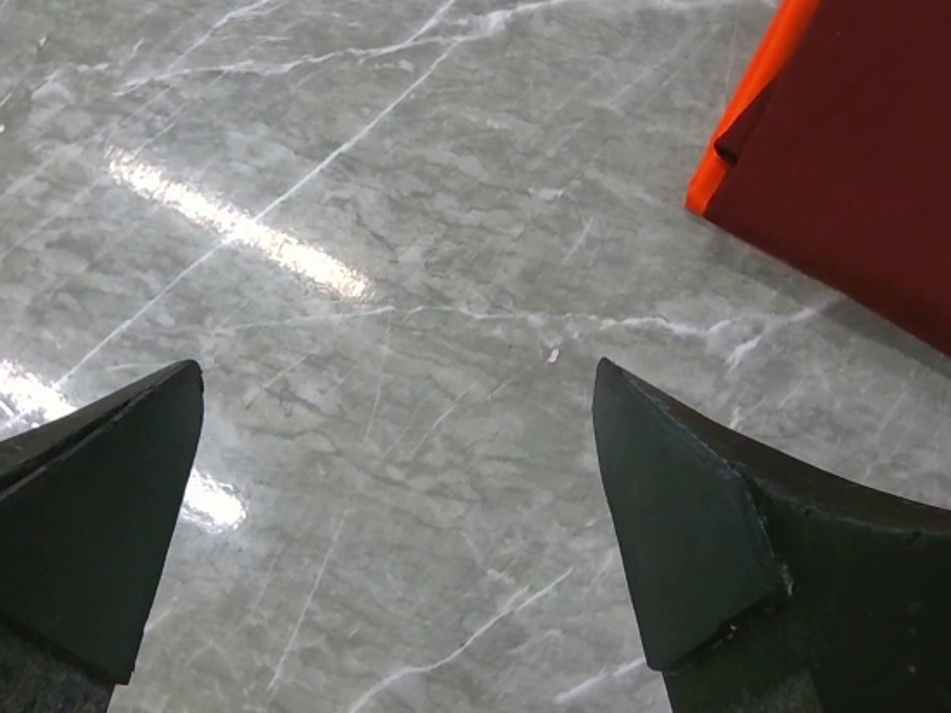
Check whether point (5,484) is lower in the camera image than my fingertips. yes
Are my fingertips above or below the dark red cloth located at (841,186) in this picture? below
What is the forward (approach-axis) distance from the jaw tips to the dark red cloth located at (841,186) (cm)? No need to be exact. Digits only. 15
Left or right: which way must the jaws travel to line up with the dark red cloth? right
